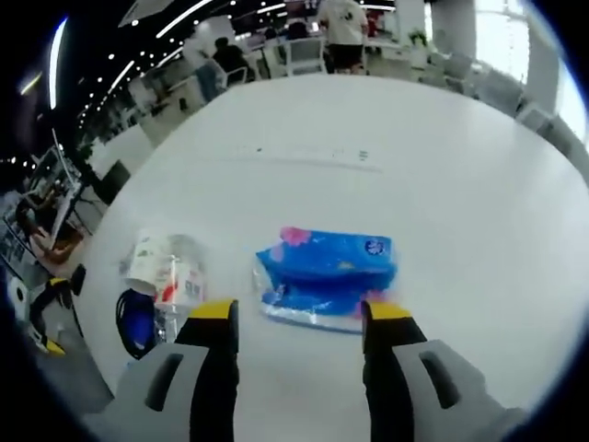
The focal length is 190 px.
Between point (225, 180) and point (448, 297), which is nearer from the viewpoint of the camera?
point (448, 297)

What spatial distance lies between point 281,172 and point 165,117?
205.09 inches

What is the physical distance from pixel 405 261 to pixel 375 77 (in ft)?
2.42

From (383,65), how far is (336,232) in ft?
8.58

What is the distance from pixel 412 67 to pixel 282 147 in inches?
102.54

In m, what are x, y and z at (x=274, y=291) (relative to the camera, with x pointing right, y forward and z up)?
(-0.023, 0.182, -0.073)

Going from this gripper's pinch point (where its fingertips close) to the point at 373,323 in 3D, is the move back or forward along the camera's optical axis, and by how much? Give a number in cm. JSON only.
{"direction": "back", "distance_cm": 5.0}

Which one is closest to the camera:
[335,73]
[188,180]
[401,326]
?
[401,326]

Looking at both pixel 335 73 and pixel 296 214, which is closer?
pixel 296 214

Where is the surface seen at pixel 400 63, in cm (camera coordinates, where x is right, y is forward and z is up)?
(124.7, 158.4, 187.4)

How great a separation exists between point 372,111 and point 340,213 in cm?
31.3

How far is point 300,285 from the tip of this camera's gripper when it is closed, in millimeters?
59

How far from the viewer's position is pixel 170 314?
0.15 m

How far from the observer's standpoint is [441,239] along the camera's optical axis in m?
0.19

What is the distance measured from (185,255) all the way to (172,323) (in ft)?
0.28

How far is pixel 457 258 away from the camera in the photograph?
0.17 meters

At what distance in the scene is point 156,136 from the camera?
290.9 cm

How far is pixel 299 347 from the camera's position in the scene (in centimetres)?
16.0

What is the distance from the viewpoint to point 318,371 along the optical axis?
0.14m

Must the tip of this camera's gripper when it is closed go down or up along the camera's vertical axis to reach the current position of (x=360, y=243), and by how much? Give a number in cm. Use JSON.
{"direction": "up", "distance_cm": 2.8}

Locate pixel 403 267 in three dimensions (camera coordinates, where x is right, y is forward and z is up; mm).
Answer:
(114, 186, -55)

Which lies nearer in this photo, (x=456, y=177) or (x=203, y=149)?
(x=456, y=177)

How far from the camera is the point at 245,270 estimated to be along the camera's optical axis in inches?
8.68

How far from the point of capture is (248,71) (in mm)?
2103

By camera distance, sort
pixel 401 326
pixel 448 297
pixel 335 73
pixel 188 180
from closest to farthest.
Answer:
pixel 401 326 → pixel 448 297 → pixel 188 180 → pixel 335 73

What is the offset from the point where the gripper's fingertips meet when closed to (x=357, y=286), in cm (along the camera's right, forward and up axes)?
(4.3, 4.1, -0.9)

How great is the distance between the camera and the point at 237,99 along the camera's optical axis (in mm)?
635
